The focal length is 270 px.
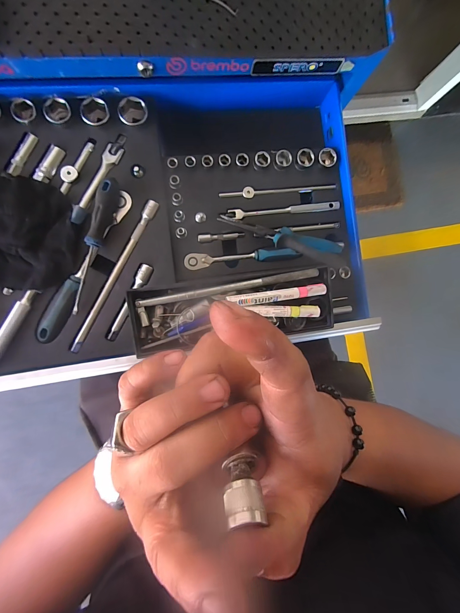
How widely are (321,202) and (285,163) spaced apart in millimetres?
86

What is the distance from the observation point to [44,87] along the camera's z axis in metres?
0.370

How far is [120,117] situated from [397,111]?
61.34 inches

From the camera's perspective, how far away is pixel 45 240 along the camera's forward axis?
0.373 m

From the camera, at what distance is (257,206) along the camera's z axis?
16.94 inches

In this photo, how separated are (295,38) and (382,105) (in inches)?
57.11

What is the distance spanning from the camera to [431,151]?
1.667 m

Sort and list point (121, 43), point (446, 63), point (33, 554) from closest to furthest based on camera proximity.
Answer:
point (33, 554), point (121, 43), point (446, 63)

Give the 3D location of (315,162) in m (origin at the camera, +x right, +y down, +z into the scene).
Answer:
(0.137, -0.230, 0.432)

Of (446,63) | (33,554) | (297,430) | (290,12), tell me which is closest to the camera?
(297,430)

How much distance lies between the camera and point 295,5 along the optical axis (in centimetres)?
35.6

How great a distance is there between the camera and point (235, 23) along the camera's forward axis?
1.122 feet

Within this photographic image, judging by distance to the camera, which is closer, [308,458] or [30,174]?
[308,458]

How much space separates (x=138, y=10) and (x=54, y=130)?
185 millimetres

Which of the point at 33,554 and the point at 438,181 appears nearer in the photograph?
the point at 33,554

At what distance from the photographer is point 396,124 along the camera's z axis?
1.464m

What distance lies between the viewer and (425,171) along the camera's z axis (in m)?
1.786

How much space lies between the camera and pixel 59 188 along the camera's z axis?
1.266 feet

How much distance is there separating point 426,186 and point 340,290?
1977 millimetres

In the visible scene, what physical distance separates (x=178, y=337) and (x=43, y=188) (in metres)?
0.282

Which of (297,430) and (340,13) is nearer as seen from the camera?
(297,430)

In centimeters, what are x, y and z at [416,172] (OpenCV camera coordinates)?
(125.4, -90.2, 182.0)

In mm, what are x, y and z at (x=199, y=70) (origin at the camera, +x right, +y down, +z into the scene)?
(-42, -318, 366)
